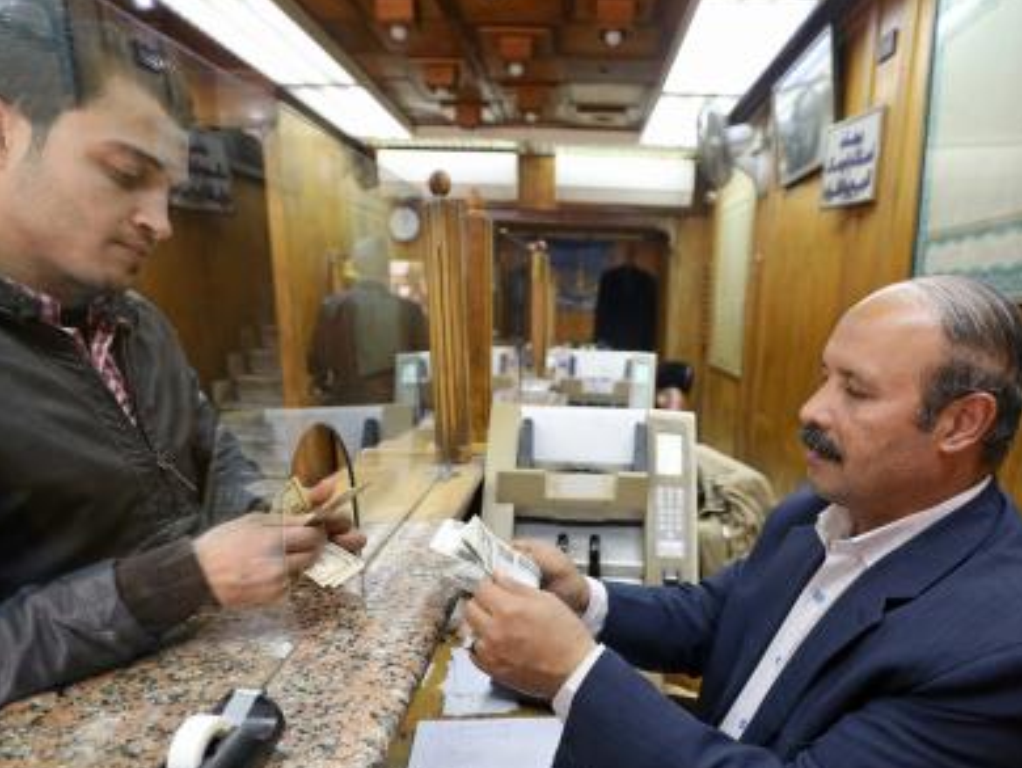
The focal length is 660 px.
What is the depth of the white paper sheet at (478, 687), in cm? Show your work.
Endpoints: (442, 705), (519, 705)
True size ~ 13.5 cm
Apparent size = 519 - 442 = 77 px
Depth = focal length * true size / apparent size = 660 * 13.5 / 77 = 115.7 cm
